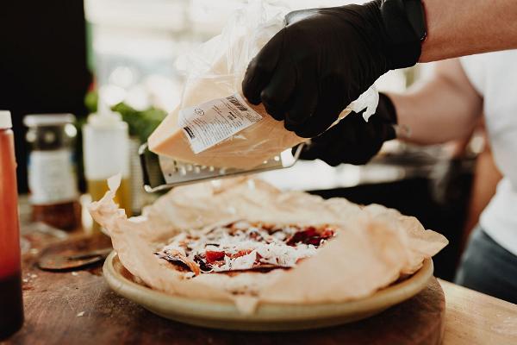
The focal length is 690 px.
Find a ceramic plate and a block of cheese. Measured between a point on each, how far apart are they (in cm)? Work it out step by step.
Ceramic plate: pixel (266, 309), depth ≈ 54.8 cm
Block of cheese: pixel (232, 147), depth ≈ 72.1 cm
Difference across the image ≈ 13.8 cm
Depth difference = 72.1 − 54.8 = 17.3 cm
Straight-line distance = √(difference across the image² + depth difference²) = √(13.8² + 17.3²) = 22.1 cm
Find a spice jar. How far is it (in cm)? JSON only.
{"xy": [52, 170], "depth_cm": 98.4}
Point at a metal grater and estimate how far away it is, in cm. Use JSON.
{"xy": [196, 172], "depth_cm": 77.5}
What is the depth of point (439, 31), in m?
0.666
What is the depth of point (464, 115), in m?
0.996
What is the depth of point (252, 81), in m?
0.626
